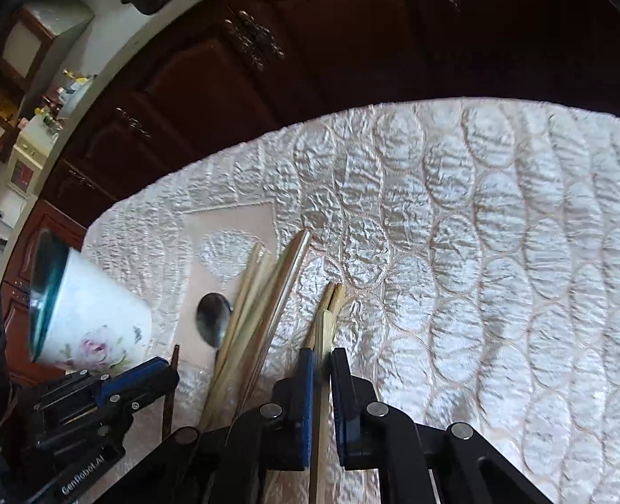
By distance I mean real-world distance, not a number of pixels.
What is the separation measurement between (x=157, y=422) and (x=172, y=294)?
11.8 centimetres

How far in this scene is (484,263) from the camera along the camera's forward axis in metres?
0.125

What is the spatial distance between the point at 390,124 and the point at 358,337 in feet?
0.415

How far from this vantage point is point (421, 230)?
14.3cm

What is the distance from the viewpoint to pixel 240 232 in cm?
20.6

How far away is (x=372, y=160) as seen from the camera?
15.4 centimetres

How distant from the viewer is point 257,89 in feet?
1.830

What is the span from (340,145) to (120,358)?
255 millimetres

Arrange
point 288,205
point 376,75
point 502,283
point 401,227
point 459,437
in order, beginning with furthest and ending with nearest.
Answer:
point 376,75 > point 288,205 > point 401,227 > point 502,283 > point 459,437

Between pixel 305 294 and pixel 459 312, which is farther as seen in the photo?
pixel 305 294

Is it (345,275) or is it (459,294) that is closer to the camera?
(459,294)

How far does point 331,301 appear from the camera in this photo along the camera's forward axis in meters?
0.157

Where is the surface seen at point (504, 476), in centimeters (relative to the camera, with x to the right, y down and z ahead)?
(4.6, 5.0, 3.4)

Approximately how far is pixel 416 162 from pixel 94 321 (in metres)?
0.264

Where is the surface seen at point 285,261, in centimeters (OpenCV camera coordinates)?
(-1.6, 0.6, 18.1)

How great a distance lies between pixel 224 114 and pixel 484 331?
28.11 inches

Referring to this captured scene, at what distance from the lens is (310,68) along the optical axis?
1.672 ft

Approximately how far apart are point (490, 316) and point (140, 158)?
946 millimetres

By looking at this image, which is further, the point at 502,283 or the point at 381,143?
the point at 381,143

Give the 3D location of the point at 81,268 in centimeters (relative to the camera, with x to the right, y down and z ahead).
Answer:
(-19.6, 0.6, 17.3)

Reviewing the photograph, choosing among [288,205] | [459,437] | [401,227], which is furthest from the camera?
[288,205]

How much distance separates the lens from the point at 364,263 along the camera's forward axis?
15.8 cm

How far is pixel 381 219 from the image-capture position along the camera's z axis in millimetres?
155
